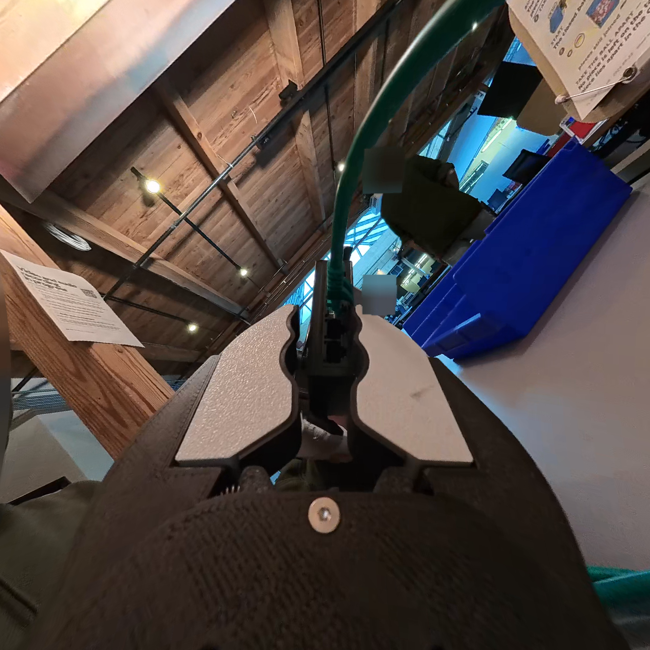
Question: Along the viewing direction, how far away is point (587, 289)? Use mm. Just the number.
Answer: 266

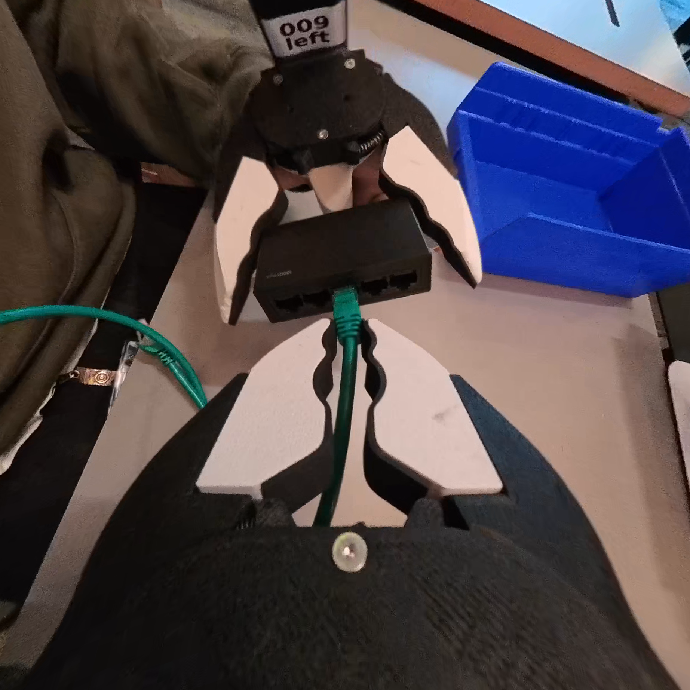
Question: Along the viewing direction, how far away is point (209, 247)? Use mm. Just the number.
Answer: 289

